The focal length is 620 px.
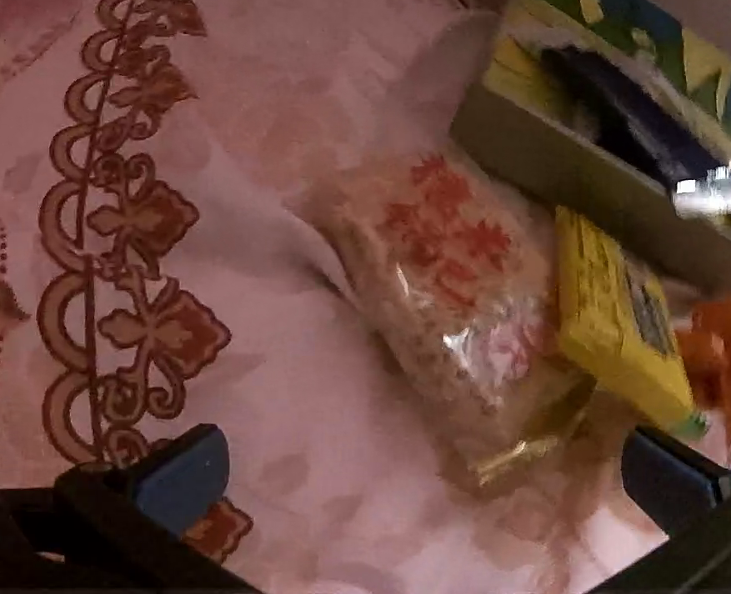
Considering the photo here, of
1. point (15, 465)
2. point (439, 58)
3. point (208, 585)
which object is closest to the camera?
point (208, 585)

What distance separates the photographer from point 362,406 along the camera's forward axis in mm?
181

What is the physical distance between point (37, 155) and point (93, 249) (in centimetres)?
4.4

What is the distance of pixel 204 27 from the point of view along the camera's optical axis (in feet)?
0.752

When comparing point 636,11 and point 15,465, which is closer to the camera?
point 15,465

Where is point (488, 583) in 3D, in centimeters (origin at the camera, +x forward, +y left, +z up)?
(16.9, -3.5, -8.6)

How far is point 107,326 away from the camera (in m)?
0.157

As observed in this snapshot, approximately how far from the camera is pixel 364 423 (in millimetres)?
179

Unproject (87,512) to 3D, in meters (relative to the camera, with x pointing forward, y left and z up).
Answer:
(0.082, 0.042, -0.032)

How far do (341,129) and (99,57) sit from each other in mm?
98

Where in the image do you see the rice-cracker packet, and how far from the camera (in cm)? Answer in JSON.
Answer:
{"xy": [452, 320], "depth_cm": 18.0}

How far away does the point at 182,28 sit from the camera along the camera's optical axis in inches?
8.82

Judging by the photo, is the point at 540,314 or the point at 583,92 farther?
the point at 583,92

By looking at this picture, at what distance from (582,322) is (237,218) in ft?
0.350

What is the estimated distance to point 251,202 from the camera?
0.186 m

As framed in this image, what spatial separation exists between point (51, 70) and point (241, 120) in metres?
0.077

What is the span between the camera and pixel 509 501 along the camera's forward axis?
18.4cm

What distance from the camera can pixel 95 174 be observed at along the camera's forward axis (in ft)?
0.600
